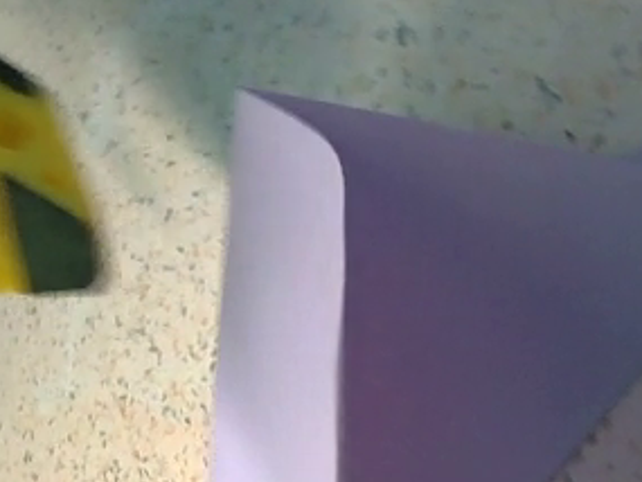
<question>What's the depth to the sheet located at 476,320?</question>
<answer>4 inches, roughly.</answer>
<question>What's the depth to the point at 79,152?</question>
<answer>12 inches, roughly.</answer>
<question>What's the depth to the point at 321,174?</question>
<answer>4 inches, roughly.</answer>
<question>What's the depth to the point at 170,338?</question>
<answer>9 inches, roughly.</answer>
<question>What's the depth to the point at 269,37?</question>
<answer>8 inches, roughly.</answer>
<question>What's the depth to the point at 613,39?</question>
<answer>5 inches, roughly.</answer>
